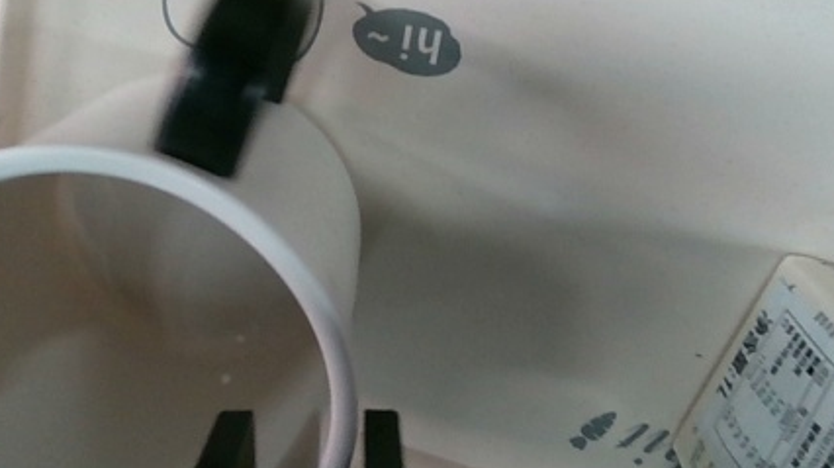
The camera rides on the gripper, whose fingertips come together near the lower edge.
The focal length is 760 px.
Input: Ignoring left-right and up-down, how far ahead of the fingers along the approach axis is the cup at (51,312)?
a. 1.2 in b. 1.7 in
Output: b.
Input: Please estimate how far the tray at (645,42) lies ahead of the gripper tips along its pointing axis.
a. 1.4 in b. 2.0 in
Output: a.
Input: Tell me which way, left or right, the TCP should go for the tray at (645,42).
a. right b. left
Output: a.
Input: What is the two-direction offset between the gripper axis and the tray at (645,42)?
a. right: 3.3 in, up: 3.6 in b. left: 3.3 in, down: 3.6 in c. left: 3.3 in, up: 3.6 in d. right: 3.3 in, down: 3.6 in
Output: a.
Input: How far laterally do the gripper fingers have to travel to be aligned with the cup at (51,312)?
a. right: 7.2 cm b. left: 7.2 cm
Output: b.
